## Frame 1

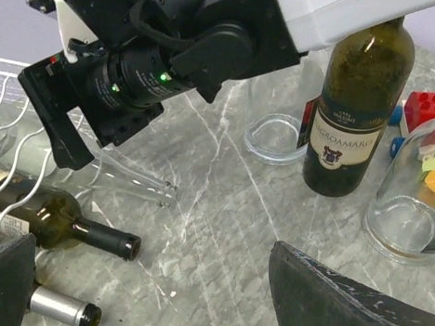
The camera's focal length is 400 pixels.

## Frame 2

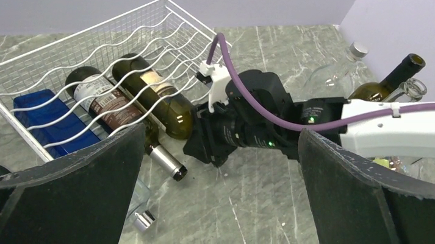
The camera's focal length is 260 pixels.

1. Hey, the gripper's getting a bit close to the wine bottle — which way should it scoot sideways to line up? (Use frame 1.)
right
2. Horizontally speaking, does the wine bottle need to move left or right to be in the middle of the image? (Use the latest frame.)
right
